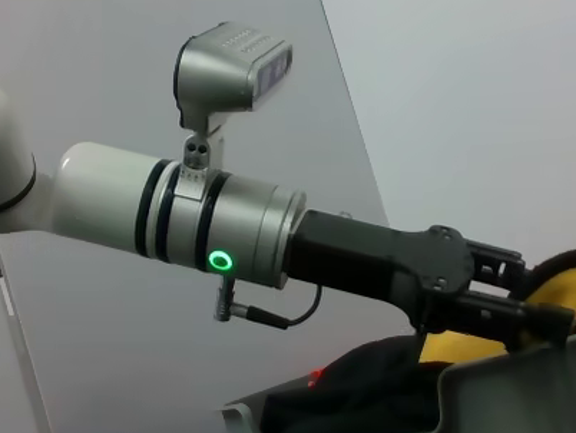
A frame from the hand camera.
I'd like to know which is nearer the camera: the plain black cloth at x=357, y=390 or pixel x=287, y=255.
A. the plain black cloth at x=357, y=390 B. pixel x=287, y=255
B
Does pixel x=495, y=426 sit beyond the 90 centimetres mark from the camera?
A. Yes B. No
B
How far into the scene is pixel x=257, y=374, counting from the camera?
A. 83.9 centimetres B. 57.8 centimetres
A
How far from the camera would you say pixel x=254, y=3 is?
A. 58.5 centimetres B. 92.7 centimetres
B
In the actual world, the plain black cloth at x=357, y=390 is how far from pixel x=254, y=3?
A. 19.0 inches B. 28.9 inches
A
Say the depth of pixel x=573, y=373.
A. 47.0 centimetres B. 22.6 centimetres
A
